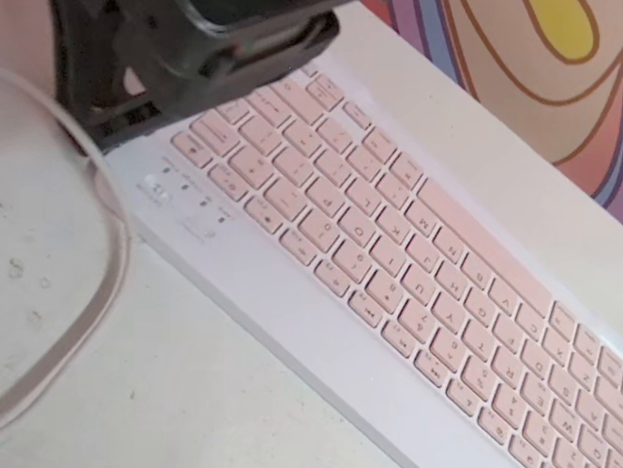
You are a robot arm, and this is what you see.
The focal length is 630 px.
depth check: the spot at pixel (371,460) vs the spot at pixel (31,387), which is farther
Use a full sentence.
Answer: Between the spot at pixel (371,460) and the spot at pixel (31,387), the more distant from the lens is the spot at pixel (371,460).
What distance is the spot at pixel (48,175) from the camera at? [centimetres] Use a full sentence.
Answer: The distance between the lens and the spot at pixel (48,175) is 20.9 cm.
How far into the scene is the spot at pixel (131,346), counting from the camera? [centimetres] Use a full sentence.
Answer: The spot at pixel (131,346) has a depth from the camera of 18.7 cm.
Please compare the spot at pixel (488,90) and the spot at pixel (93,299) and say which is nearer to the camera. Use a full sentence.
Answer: In this photo, of the spot at pixel (488,90) and the spot at pixel (93,299), the one closer to the camera is the spot at pixel (93,299).
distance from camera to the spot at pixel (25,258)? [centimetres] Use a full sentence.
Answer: The estimated depth of the spot at pixel (25,258) from the camera is 18.8 cm.
